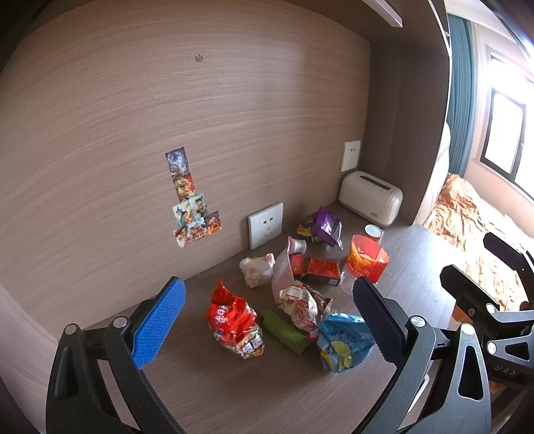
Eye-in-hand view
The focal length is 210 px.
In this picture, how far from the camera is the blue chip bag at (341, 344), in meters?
about 0.217 m

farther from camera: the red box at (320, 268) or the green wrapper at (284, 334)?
the red box

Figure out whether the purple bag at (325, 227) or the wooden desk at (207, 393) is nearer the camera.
the wooden desk

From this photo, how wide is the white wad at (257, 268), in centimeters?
about 5.5 cm

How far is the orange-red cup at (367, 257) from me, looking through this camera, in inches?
about 11.3 in

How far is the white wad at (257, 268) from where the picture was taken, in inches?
about 13.7 in

